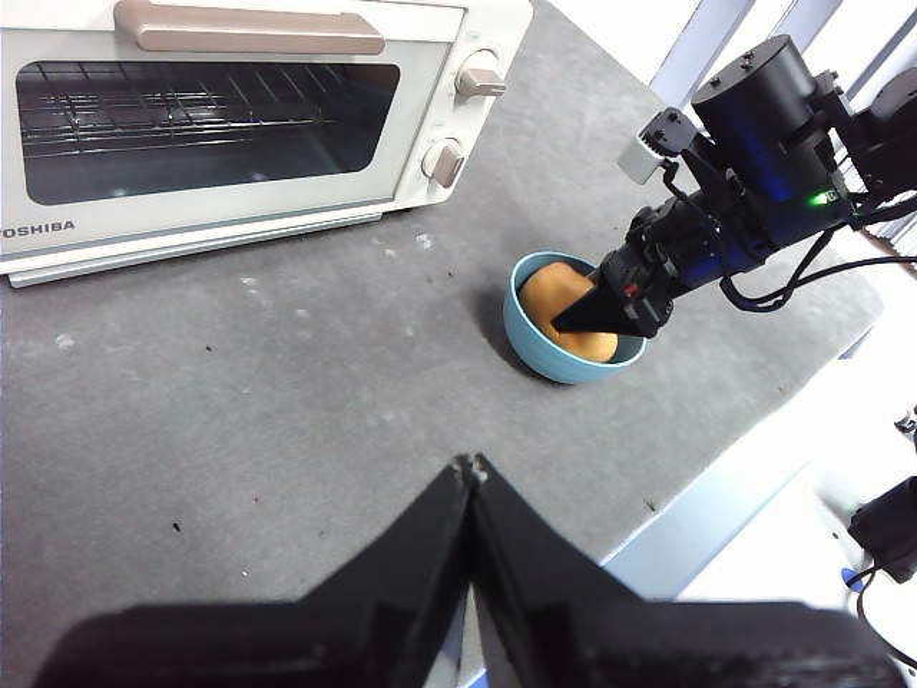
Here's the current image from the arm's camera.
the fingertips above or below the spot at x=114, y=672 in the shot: above
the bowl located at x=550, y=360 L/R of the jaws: right
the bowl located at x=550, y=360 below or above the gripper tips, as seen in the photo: above
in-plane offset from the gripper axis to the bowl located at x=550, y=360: right 6.1 centimetres, then down 11.2 centimetres
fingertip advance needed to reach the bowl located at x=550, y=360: 34.9 centimetres
